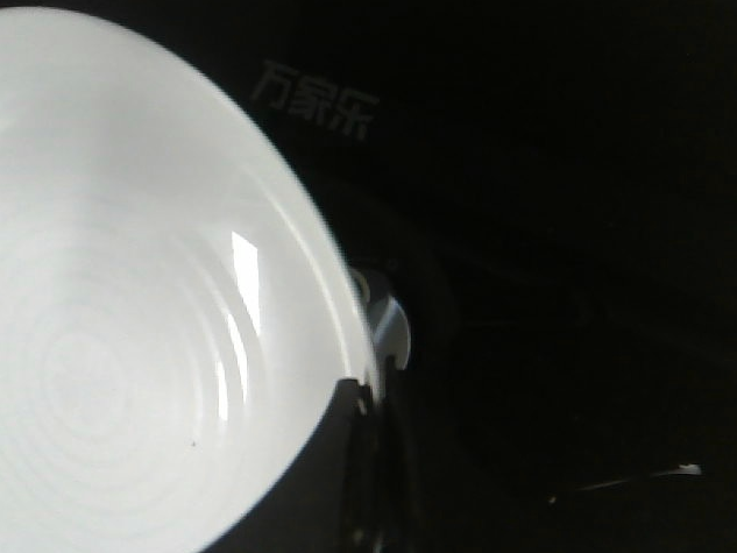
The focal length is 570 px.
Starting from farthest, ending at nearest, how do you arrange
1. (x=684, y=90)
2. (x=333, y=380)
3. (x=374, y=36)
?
(x=374, y=36) → (x=684, y=90) → (x=333, y=380)

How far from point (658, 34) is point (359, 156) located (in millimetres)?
95

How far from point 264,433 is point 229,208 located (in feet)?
0.187

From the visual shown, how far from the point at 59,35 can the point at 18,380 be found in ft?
0.292

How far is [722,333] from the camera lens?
0.161m

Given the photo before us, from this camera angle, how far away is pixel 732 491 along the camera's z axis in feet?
0.518

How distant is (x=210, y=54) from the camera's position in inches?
7.93

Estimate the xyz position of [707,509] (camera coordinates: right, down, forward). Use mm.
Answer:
(92, 63, 159)

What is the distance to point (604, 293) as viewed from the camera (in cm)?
16.9

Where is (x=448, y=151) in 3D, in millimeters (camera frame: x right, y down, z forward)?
(25, -39, 179)

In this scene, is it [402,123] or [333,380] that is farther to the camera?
[402,123]

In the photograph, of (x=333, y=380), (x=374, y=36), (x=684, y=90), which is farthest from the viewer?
(x=374, y=36)

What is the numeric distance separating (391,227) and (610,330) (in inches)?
2.82

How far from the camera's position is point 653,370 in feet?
0.540

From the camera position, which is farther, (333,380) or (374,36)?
(374,36)

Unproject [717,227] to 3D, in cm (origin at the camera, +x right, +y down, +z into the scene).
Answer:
(9.8, -1.4, 16.2)

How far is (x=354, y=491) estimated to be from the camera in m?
0.075

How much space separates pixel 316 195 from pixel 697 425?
131mm

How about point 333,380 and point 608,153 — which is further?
point 608,153

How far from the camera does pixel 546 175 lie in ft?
0.570

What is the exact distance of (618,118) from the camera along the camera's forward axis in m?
0.170

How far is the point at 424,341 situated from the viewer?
0.182m

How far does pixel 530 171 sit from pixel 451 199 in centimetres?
2.5
